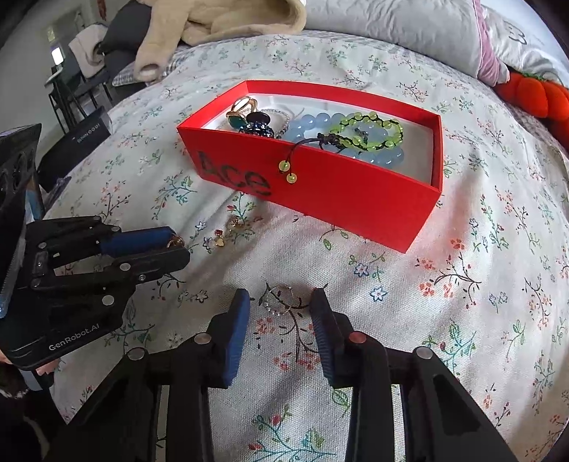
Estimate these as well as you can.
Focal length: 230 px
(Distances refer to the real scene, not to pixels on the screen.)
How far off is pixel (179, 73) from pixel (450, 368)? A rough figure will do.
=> Approx. 79 cm.
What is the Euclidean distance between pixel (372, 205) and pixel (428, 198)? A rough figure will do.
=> Approx. 3 cm.
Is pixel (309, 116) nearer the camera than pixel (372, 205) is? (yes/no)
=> No.
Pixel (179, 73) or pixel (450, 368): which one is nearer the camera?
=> Pixel (450, 368).
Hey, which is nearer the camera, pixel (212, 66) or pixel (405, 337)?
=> Pixel (405, 337).
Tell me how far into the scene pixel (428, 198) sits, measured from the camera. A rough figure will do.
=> Approx. 9 cm.
